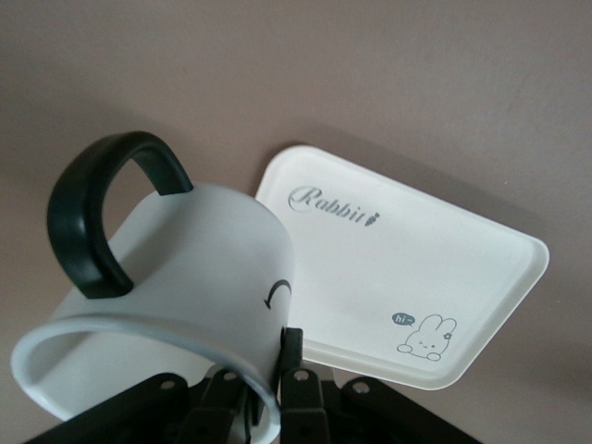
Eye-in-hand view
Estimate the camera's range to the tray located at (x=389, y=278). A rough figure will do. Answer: Roughly 37cm.
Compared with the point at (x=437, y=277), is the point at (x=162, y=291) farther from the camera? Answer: No.
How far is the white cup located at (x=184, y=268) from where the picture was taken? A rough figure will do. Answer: Roughly 12cm.
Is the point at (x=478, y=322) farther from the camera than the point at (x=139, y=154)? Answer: Yes.
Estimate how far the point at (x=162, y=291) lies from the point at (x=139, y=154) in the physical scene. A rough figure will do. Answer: Roughly 5cm.
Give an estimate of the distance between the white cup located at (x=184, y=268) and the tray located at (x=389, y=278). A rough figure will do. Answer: Roughly 29cm.
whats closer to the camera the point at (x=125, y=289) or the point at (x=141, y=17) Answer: The point at (x=125, y=289).
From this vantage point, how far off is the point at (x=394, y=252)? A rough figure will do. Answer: Roughly 36cm.
